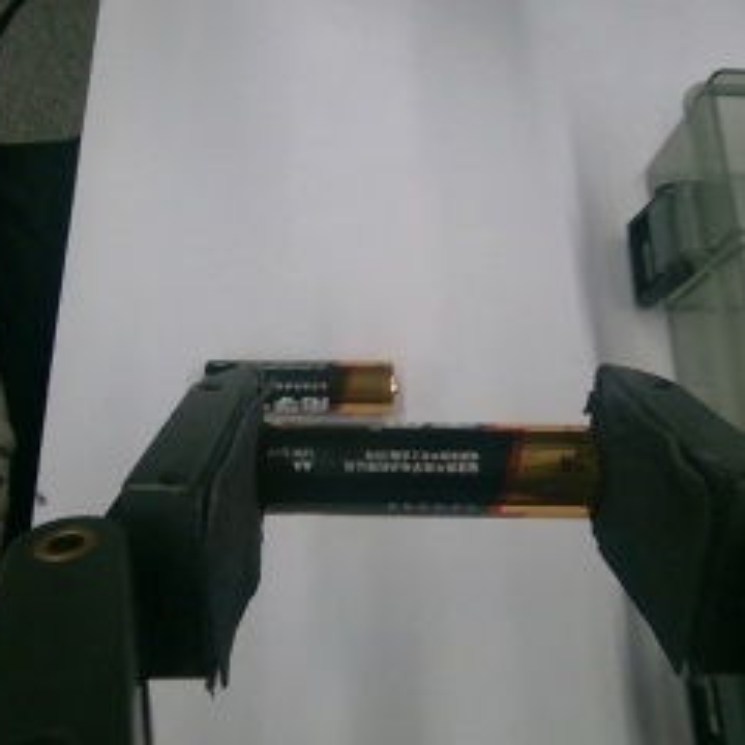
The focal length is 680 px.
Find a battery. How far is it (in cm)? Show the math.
Location: (339, 470)
Edge pixels: (259, 468), (597, 473)
Size in the image = sqrt((597 - 259)^2 + (473 - 468)^2) = 338 px
Physical size ≈ 4.2 cm
Distance from the camera = focal length * physical size / size in the image = 680 * 4.2 / 338 = 8.4 cm
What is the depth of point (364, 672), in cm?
16.7
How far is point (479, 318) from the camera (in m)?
0.20
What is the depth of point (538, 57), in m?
0.23
